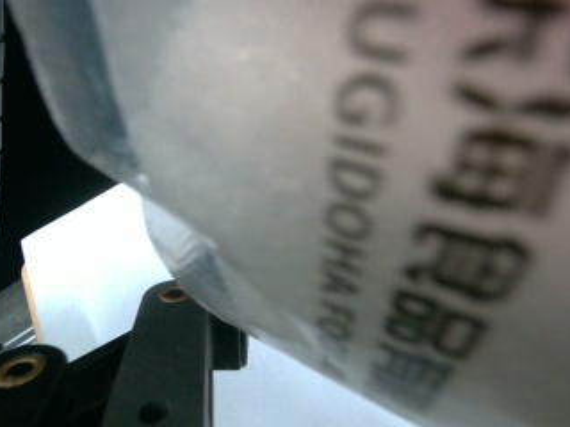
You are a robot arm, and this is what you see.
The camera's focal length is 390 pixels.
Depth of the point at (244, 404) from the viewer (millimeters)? approximately 212 mm
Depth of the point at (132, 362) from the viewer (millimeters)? approximately 68 mm
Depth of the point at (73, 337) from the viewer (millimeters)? approximately 270 mm
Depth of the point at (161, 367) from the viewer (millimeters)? approximately 67 mm
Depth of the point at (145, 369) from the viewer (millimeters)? approximately 67 mm
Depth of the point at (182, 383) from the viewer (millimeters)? approximately 65 mm
